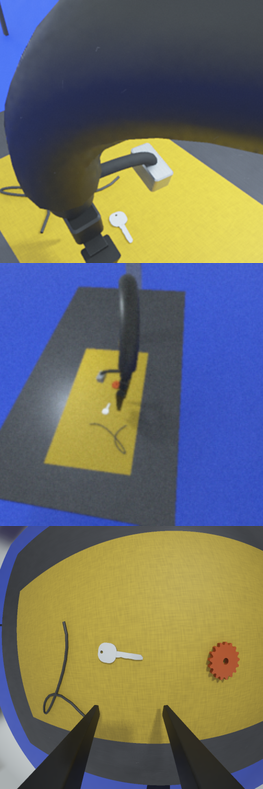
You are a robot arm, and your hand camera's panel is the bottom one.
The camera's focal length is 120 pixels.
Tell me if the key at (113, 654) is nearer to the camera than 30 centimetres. yep
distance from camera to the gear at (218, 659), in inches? 4.7 inches
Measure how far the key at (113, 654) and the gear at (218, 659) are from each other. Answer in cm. 12.7 centimetres
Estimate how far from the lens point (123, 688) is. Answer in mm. 155 millimetres
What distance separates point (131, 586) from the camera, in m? 0.137 metres
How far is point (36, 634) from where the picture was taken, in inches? 7.2 inches
